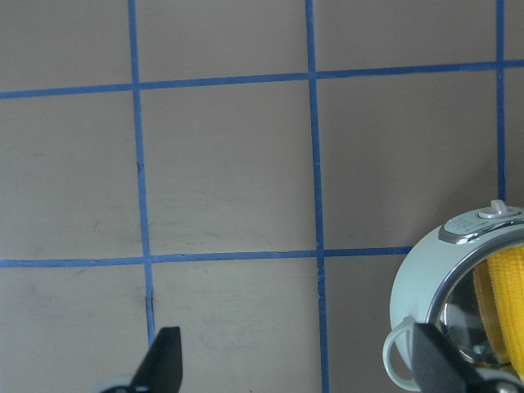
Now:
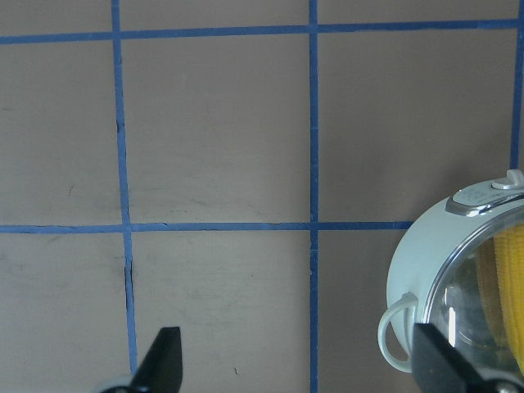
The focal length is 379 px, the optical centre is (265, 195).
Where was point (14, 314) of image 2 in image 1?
[43, 344]
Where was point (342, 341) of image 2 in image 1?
[351, 361]
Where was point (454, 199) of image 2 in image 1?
[445, 228]
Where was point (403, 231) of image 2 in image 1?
[403, 256]
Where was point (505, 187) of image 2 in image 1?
[489, 217]
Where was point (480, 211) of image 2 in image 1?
[468, 239]
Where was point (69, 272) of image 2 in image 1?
[94, 302]
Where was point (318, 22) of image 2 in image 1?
[317, 70]
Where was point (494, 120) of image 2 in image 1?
[481, 152]
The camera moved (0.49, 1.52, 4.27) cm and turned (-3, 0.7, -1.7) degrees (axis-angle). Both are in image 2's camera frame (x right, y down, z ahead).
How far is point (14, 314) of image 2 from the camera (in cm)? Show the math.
Same point in image 1: (43, 344)
Lens distortion: small
With the camera's turn undone = (43, 344) rotated by (3, -0.7, 1.7) degrees = (37, 316)
Parallax in x = 37 - 14 = 23 px
Pixels from centre = 37 - 265 = -228 px
Depth = (focal length × move right - pixels from centre × move ahead) / parallax = (379 × 0.49 - (-228) × 4.27) / 23 = (185.71 - (-973.56)) / 23 = 1159.27 / 23 = 50.4 cm
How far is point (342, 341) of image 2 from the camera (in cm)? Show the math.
Same point in image 1: (351, 361)
Lens distortion: small
With the camera's turn undone = (351, 361) rotated by (3, -0.7, 1.7) degrees = (340, 340)
Parallax in x = 340 - 342 = -2 px, too small to triangulate
Depth ≈ 48.8 cm
